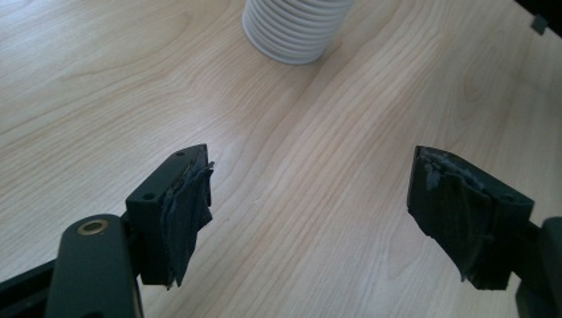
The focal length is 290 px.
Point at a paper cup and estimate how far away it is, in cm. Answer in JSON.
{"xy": [292, 27], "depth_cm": 19.5}
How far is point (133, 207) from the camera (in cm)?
6.8
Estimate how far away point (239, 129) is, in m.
0.187
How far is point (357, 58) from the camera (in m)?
0.253
